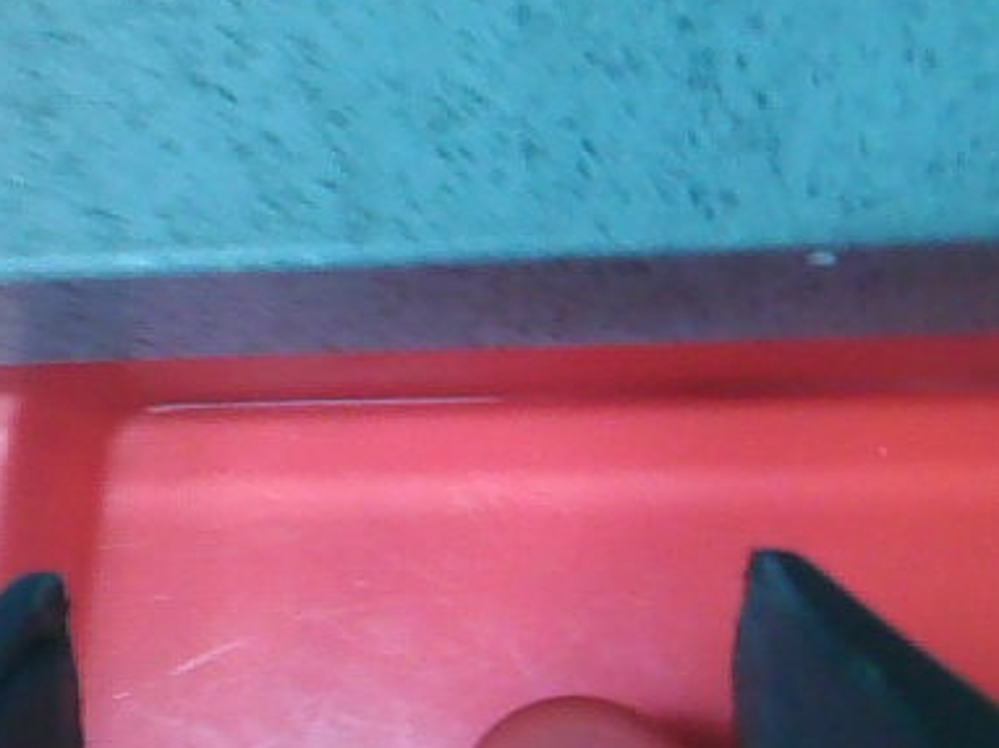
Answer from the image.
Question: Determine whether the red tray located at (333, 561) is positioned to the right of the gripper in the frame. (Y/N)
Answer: N

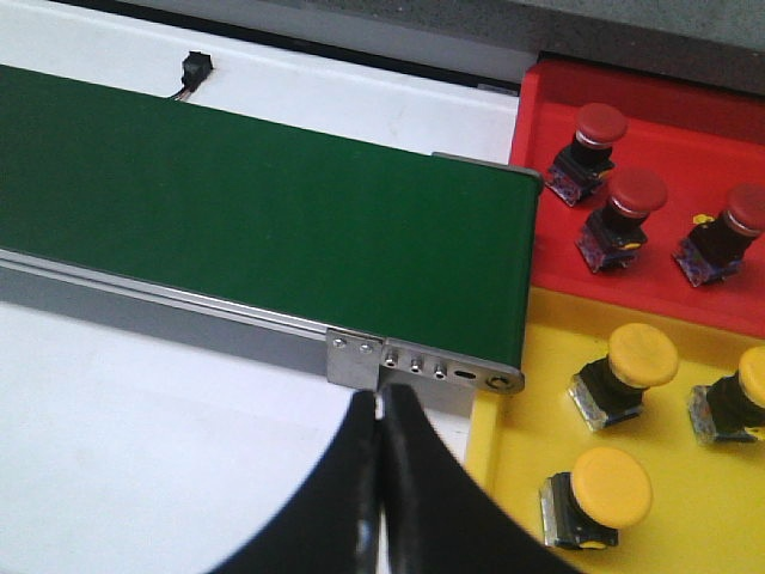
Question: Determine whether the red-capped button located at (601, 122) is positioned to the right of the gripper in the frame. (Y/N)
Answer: Y

